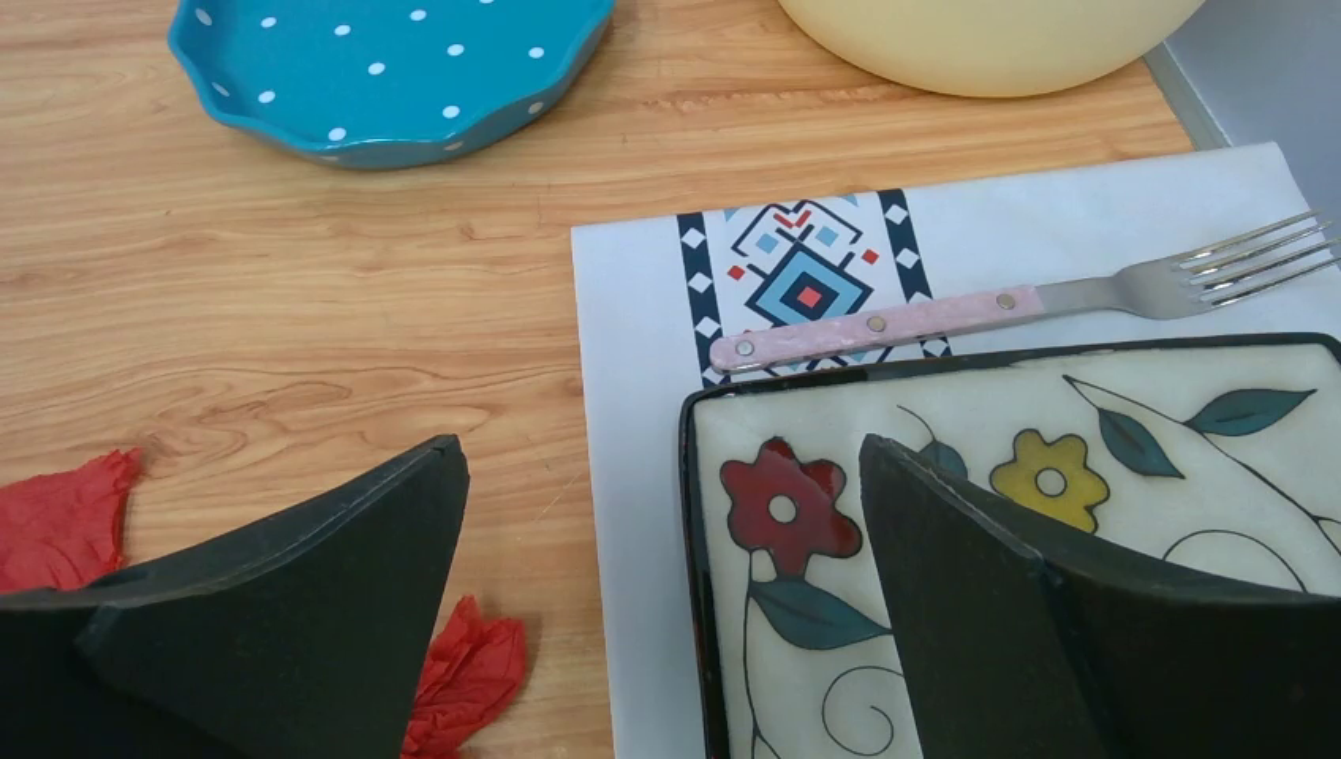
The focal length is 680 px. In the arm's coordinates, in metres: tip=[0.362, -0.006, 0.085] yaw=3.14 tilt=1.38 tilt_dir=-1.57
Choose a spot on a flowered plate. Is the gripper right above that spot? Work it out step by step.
Flowered plate: at (375, 86)
Spot straight below the gripper: (653, 541)
Gap right in the picture ≈ -0.122 m
Gap up in the picture ≈ 0.197 m
Picture right, in the arm's axes = (cos(yaw), sin(yaw)) = (cos(3.14), sin(3.14)) = (-1.000, 0.002)
Picture up, in the arm's axes = (-sin(yaw), cos(yaw)) = (-0.002, -1.000)
Move = gap right × picture right + gap up × picture up = -0.122 × (-1.000, 0.002) + 0.197 × (-0.002, -1.000) = (0.122, -0.197) m
New position = tip + move = (0.362, -0.006) + (0.122, -0.197) = (0.484, -0.203) m
Distance to move = √(0.122² + (-0.197)²) = 0.232 m
Lined up (within 0.02 m)? 0.232 ≥ 0.02, so no
